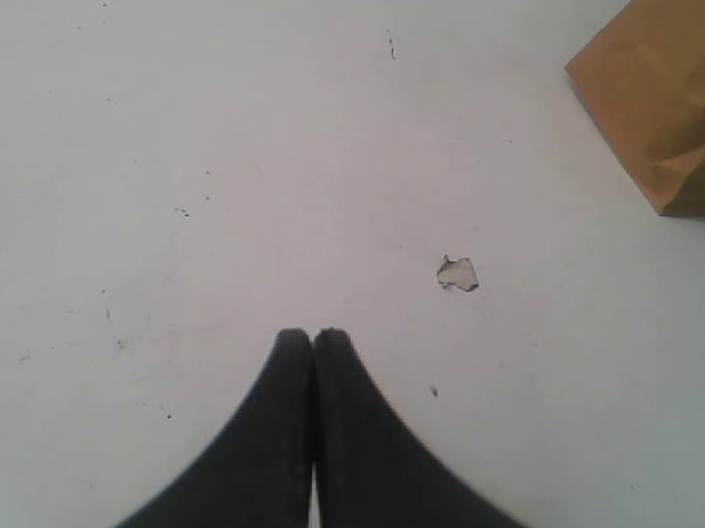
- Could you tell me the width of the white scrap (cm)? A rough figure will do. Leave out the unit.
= 2
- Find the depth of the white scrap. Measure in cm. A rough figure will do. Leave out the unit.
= 32
